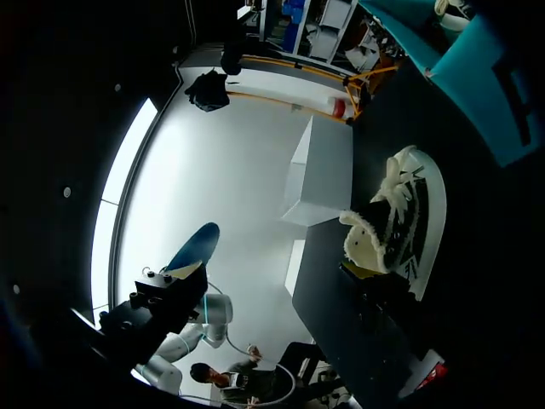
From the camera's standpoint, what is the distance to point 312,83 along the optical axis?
1771 millimetres

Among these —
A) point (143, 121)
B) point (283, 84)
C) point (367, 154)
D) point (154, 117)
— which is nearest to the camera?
point (367, 154)

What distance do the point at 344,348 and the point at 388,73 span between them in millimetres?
2142

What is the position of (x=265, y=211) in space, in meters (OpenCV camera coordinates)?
(-0.076, 0.080, 1.635)

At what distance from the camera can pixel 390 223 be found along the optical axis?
15.9 cm

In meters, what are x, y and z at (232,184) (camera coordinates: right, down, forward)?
(-0.390, -0.173, 1.653)

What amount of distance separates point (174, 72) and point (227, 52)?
995mm

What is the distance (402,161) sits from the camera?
0.630 feet

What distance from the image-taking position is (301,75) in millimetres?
1751

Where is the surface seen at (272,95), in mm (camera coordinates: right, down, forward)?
(-9, -1431, 2100)

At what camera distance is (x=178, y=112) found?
179.0 centimetres

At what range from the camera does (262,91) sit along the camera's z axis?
2053mm

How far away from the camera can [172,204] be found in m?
1.548

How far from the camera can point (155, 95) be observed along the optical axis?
1556 millimetres

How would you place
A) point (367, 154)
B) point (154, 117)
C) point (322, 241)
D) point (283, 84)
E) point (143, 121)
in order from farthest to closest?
1. point (283, 84)
2. point (154, 117)
3. point (143, 121)
4. point (322, 241)
5. point (367, 154)

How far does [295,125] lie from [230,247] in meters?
1.453

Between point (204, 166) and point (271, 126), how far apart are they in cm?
82.8

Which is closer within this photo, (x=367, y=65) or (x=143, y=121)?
(x=143, y=121)

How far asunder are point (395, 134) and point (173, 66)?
274.4 centimetres

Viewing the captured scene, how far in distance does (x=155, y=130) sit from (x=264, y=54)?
1549 mm

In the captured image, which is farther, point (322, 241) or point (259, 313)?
point (259, 313)

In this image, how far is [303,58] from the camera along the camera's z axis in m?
1.660

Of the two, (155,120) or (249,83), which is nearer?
(155,120)
